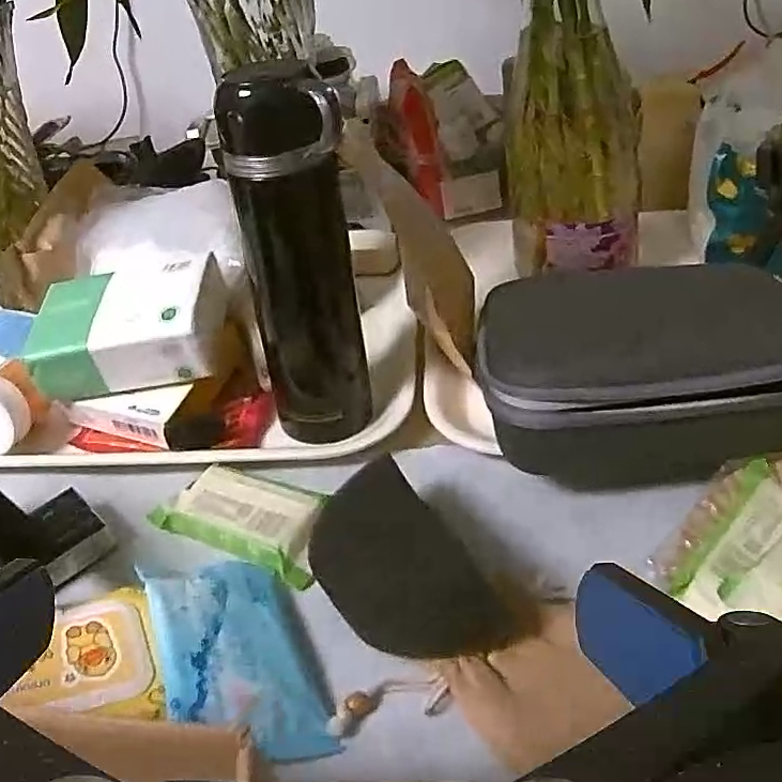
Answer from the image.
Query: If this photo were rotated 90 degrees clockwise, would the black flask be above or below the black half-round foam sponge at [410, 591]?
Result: above
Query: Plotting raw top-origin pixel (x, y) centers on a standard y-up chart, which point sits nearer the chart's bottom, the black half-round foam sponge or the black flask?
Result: the black flask
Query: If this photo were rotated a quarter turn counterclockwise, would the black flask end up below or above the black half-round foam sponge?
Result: below
